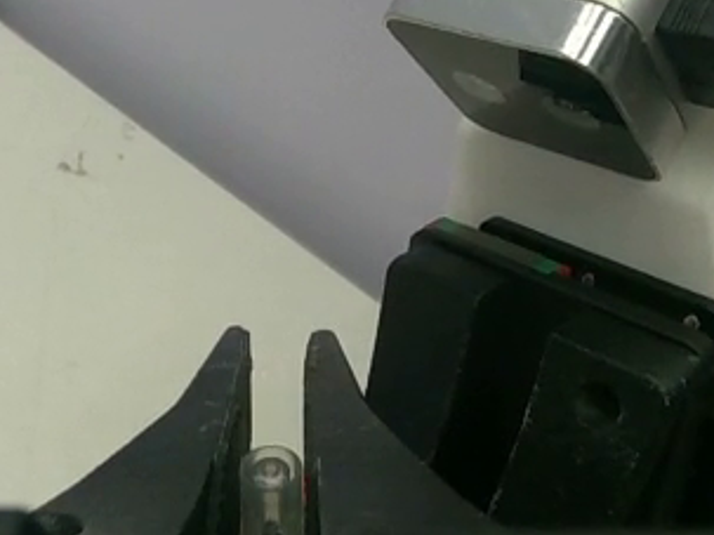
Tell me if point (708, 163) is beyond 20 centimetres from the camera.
no
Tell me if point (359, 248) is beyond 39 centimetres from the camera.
yes
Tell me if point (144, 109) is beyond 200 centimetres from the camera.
no
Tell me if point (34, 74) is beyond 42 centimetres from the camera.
yes
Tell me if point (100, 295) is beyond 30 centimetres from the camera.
yes
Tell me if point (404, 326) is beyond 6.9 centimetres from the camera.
yes
